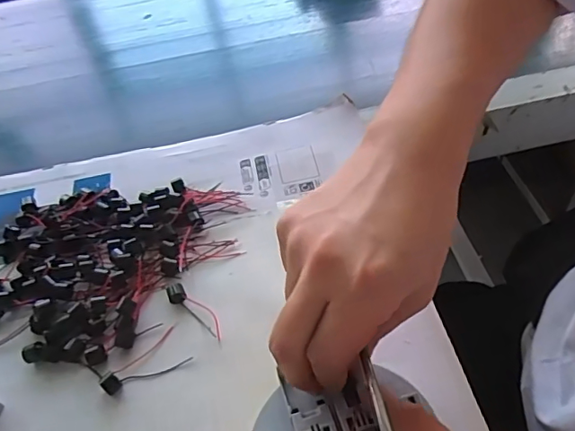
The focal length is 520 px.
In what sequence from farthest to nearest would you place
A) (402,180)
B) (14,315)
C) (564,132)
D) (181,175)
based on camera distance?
1. (564,132)
2. (181,175)
3. (14,315)
4. (402,180)

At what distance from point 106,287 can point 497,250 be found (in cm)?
56.2

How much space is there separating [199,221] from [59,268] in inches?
4.05

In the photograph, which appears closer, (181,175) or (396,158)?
(396,158)

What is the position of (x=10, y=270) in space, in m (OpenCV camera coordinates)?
(-0.201, 0.040, 0.385)

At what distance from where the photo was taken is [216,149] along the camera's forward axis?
1.506 ft

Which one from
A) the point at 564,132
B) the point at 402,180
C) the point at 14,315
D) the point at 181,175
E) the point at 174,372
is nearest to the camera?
the point at 402,180

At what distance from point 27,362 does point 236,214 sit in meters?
0.171

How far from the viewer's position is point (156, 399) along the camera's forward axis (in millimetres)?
316

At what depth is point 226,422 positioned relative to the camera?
299 mm

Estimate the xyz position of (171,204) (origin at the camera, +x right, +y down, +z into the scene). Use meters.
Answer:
(-0.090, -0.009, 0.405)

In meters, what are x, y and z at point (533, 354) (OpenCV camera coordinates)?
(0.198, 0.112, 0.408)

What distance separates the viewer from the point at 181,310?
0.353 metres

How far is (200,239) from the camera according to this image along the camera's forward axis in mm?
390

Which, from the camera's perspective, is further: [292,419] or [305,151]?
[305,151]

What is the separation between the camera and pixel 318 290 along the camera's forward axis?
23.5 cm

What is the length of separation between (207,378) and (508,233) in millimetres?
558

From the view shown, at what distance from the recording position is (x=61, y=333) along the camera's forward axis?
0.341 m

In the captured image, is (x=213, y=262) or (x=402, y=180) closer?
(x=402, y=180)

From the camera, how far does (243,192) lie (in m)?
0.416

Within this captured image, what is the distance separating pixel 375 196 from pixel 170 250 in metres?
0.188

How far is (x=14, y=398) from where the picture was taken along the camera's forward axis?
1.070 ft

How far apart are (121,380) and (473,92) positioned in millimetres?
274
